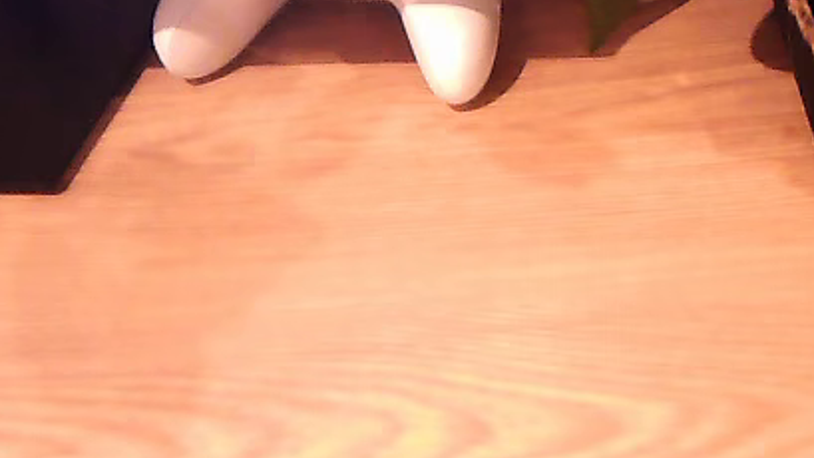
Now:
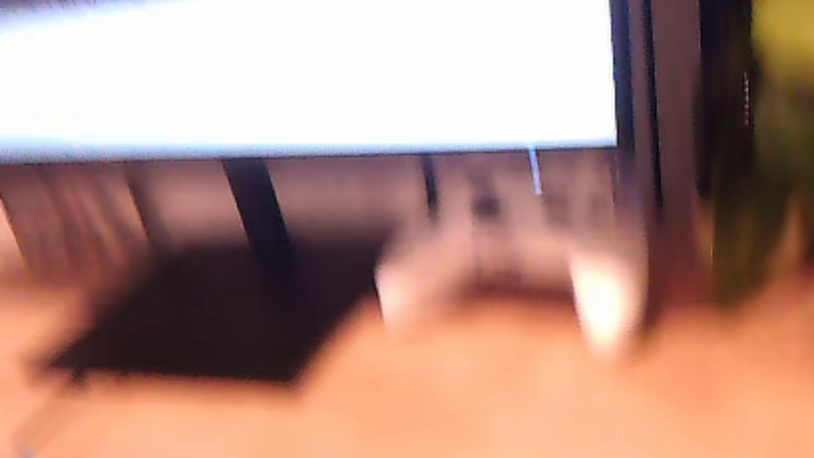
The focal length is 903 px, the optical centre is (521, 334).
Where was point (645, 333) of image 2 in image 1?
[498, 77]
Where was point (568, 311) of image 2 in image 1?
[401, 53]
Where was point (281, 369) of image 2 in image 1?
[43, 159]
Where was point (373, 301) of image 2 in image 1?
[153, 58]
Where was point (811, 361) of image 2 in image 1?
[700, 109]
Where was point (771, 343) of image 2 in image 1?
[653, 87]
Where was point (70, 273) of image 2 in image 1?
out of view
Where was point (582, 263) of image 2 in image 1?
out of view
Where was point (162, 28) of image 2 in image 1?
out of view
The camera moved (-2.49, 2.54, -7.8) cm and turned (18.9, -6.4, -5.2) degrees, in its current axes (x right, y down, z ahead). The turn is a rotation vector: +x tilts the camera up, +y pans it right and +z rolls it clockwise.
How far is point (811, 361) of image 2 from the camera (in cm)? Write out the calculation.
In image 1: (700, 109)
Lens distortion: small
With the camera's turn undone = (700, 109) rotated by (-18.9, 6.4, 5.2) degrees = (809, 431)
Parallax in y = 431 - 361 = 70 px
Pixels from centre = 431 - 334 = 97 px
Depth = (focal length × move down - pixels from centre × move ahead) / parallax = (903 × 2.54 - 97 × (-7.8)) / 70 = (2293.62 - (-756.6)) / 70 = 3050.22 / 70 = 43.6 cm
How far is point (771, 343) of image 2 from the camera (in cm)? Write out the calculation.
In image 1: (653, 87)
Lens distortion: small
With the camera's turn undone = (653, 87) rotated by (-18.9, 6.4, 5.2) degrees = (761, 406)
Parallax in y = 406 - 343 = 63 px
Pixels from centre = 406 - 334 = 72 px
Depth = (focal length × move down - pixels from centre × move ahead) / parallax = (903 × 2.54 - 72 × (-7.8)) / 63 = (2293.62 - (-561.6)) / 63 = 2855.22 / 63 = 45.3 cm
